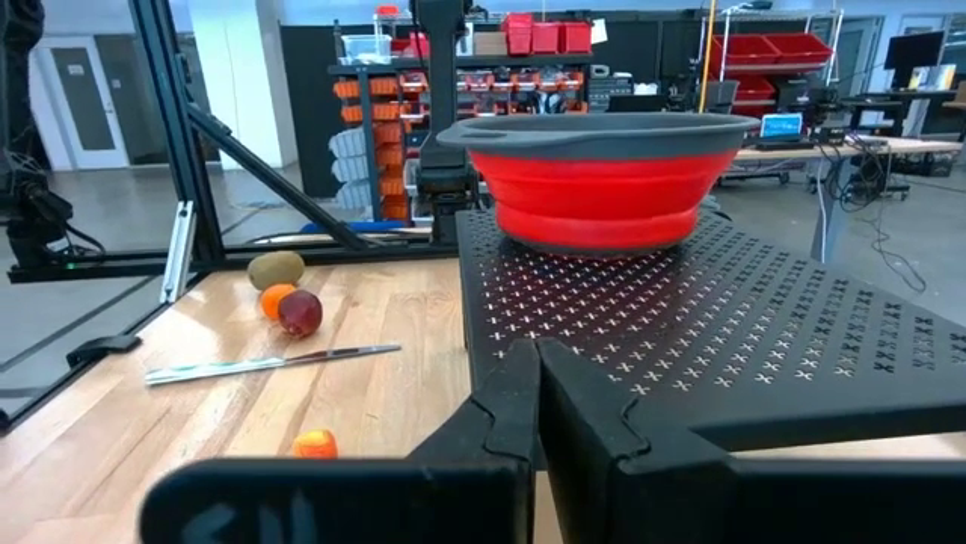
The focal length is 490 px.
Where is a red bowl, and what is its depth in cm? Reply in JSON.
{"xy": [601, 179], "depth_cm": 26.5}
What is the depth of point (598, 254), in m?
0.304
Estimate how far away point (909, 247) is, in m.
3.304
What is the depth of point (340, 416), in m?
0.394
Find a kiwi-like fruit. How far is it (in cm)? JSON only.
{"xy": [276, 266], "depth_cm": 63.3}
